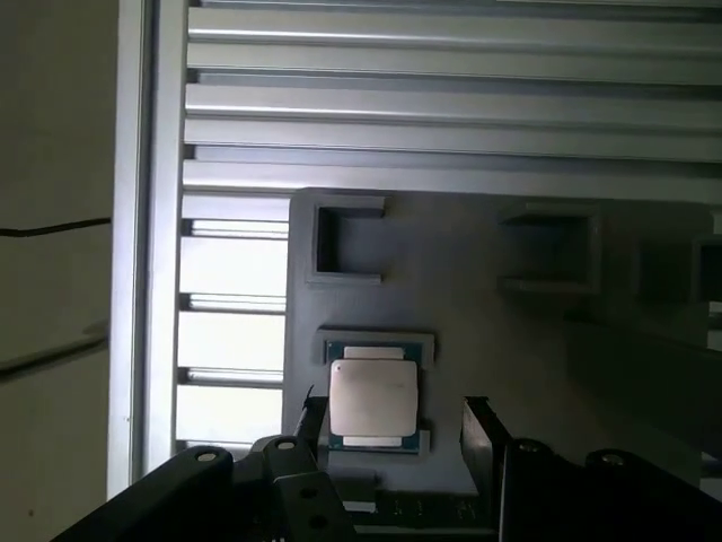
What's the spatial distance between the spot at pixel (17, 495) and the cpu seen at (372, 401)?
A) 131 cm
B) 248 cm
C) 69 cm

A

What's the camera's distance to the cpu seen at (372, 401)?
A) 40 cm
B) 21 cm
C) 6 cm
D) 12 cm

B

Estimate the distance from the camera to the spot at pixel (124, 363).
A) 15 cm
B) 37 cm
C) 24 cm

C

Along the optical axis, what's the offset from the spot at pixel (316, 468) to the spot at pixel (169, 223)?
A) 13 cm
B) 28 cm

A

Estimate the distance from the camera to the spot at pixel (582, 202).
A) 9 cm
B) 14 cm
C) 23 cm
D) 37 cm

C

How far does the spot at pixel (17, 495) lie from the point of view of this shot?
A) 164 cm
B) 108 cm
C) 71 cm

B

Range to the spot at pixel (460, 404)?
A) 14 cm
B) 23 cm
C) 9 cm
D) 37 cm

B

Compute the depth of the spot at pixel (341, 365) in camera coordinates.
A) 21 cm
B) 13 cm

A

